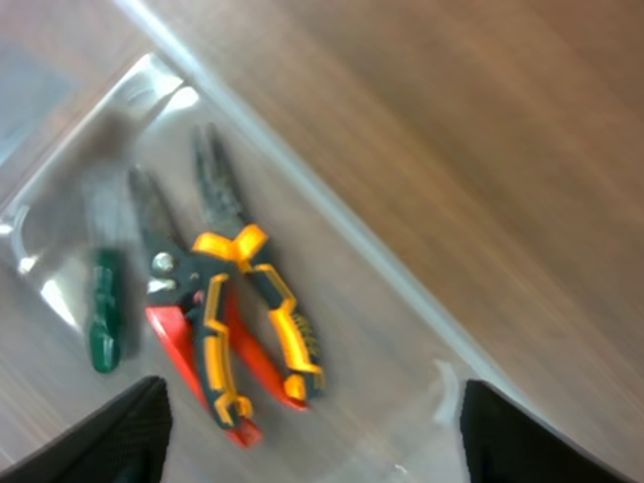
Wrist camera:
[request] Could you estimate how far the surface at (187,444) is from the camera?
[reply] 10.6 inches
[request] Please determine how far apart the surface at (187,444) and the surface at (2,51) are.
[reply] 10.5 inches
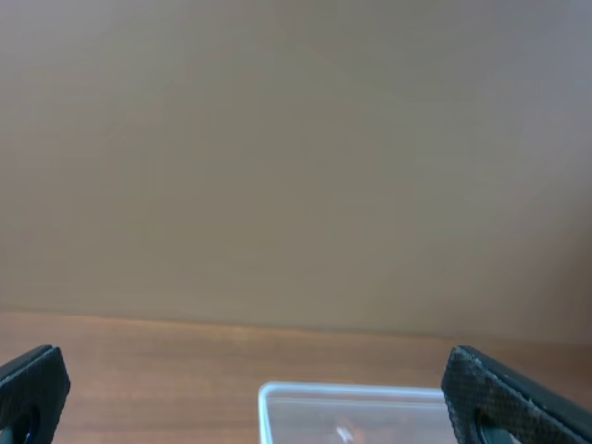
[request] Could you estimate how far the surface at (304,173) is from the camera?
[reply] 24.7 inches
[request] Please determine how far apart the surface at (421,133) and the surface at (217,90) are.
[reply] 12.7 inches
